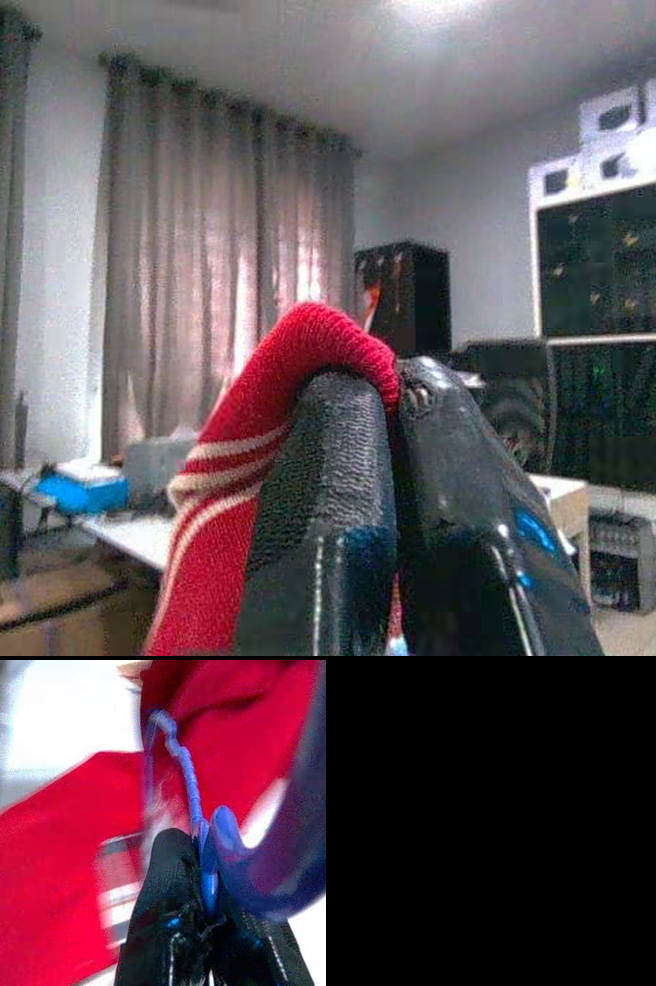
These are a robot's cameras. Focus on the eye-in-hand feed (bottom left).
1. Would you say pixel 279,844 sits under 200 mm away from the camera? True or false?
true
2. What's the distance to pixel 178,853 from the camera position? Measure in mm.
74 mm
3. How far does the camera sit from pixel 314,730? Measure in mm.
69 mm
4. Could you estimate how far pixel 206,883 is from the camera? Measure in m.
0.072 m
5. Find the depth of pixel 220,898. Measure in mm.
69 mm
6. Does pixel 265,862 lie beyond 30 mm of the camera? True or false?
true
